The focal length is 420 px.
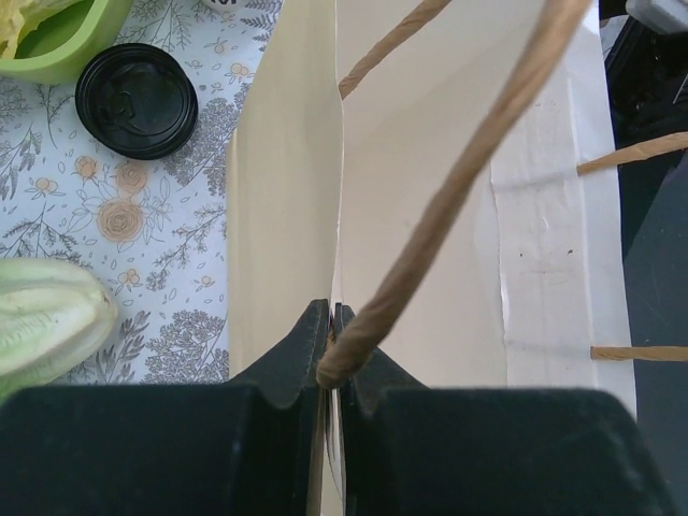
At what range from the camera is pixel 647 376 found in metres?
0.47

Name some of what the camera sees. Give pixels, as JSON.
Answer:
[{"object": "bag", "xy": [430, 215]}]

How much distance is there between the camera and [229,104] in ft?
1.31

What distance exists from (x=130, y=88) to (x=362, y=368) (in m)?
0.37

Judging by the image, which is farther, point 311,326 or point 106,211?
point 106,211

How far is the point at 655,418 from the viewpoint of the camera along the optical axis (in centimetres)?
46.0

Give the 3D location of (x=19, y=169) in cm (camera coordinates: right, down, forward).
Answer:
(-27.7, -8.1, 36.5)

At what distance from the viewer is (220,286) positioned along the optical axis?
39.2cm

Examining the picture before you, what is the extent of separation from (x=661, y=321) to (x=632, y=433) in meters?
0.57

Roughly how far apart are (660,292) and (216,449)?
1.922 feet

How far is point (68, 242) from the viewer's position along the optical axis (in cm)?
37.0

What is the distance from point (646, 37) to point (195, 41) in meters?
0.49

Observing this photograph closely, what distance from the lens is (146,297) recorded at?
0.38m

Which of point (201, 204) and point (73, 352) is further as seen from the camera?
point (201, 204)

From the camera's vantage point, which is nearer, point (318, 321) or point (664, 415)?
point (318, 321)

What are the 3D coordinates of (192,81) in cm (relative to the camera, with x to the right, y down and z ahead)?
(-13.4, -17.0, 39.4)

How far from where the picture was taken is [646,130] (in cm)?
47.1

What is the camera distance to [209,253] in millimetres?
391
